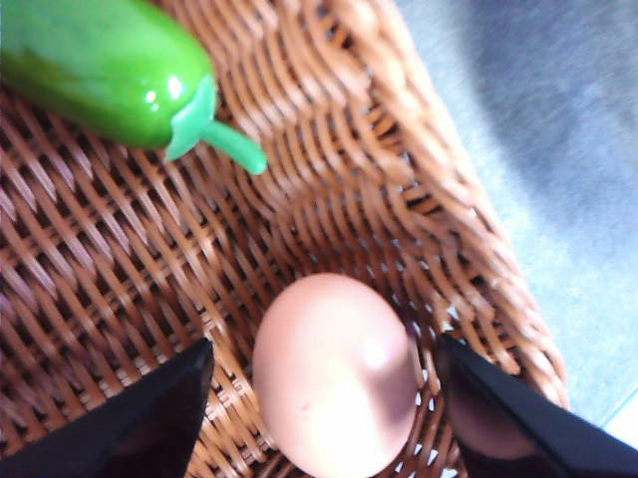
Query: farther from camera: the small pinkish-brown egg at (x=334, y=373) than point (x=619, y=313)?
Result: No.
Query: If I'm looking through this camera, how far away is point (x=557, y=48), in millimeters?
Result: 193 millimeters or so.
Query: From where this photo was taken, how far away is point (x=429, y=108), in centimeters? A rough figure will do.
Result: 10 centimeters from the camera.
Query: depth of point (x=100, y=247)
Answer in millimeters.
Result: Approximately 123 millimeters.
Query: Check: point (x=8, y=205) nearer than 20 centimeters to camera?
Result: Yes.
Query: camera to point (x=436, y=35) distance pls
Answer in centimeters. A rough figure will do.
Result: Approximately 17 centimeters.
